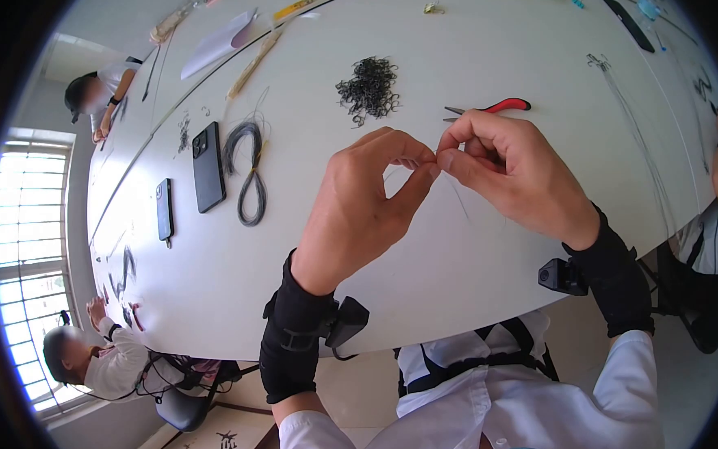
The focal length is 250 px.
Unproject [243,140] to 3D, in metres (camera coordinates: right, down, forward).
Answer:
(-0.192, -0.139, 0.366)

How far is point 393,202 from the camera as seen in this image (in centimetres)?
17.7

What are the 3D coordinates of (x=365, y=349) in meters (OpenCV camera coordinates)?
(0.007, 0.173, 0.313)

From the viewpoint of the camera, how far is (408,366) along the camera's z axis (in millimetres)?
441

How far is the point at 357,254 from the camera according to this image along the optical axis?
0.171 m

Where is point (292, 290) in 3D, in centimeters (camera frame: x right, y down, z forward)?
(-5.2, 5.1, 18.6)

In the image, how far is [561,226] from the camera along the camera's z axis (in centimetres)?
13.4

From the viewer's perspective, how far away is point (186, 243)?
1.423 feet

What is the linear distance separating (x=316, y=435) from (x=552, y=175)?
1.038 feet

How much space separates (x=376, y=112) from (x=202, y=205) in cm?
33.6

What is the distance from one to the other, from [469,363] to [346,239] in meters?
0.358

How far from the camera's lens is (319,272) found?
17.4 cm

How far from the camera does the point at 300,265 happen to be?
0.603 feet

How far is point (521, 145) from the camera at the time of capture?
0.133 meters

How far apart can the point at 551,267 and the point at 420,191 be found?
16.7 centimetres

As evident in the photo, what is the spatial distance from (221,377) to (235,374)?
0.067 metres

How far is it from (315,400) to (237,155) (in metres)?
0.393

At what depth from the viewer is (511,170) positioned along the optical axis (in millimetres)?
150
